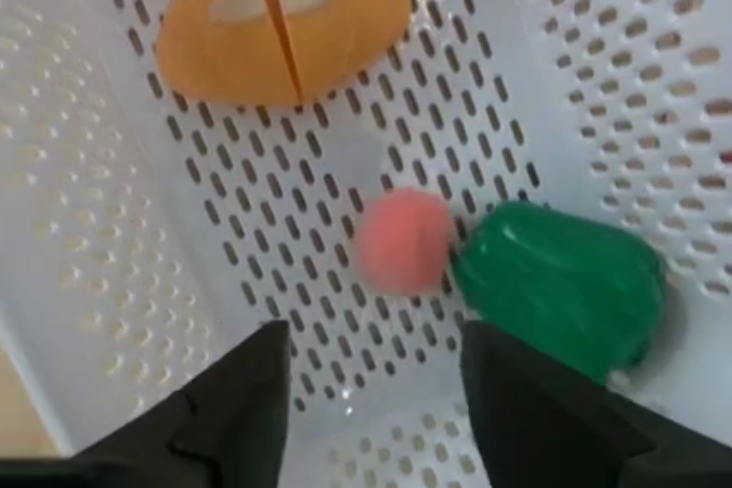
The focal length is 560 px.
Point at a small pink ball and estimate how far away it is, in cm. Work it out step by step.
Position in the image: (404, 240)
Edge pixels: (392, 296), (413, 188)
Apparent span = √((413 - 392)² + (296 - 188)²) = 110 px
Physical span ≈ 3.2 cm
Depth = focal length × physical span / apparent span = 560 × 3.2 / 110 = 16.3 cm
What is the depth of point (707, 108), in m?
0.117
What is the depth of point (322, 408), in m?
0.189
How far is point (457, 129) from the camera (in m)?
0.178
